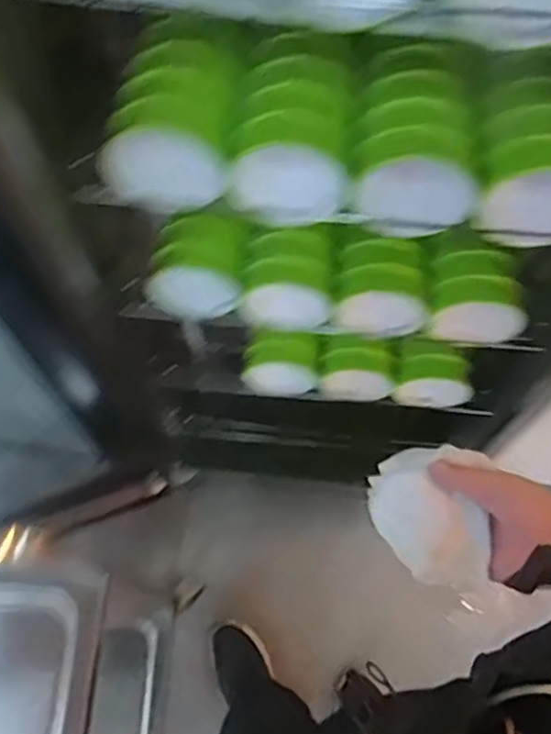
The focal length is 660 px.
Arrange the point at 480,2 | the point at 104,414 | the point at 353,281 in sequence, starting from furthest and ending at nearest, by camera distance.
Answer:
the point at 104,414, the point at 353,281, the point at 480,2

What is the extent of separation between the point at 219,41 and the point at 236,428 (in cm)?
80.6

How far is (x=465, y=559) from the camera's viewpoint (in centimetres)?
55.1

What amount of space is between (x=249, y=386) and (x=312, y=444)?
0.292 meters

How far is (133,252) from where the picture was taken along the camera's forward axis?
1045mm

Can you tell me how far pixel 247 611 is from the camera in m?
1.416

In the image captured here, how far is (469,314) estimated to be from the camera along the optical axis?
0.781 meters

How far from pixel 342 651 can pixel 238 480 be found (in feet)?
1.336

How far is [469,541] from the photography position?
557mm

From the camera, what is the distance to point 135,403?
1.198m

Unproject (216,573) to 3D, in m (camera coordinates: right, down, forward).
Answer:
(-0.125, 0.439, 1.428)

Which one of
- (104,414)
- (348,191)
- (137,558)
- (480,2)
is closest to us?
(480,2)

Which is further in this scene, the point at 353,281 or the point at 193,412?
the point at 193,412

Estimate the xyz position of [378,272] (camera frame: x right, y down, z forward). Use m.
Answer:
(0.118, -0.108, 0.756)

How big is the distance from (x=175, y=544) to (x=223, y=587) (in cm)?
13.6

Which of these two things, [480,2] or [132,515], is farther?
[132,515]

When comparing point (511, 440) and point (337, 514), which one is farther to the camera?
point (337, 514)

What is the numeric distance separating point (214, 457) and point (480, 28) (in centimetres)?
105.4

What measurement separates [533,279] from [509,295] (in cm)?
4.8

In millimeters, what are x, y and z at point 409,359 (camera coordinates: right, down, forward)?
(198, -12, 975)

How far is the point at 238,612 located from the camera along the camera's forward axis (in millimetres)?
1415

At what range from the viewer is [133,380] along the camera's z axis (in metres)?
1.170

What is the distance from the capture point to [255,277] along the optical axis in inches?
30.75
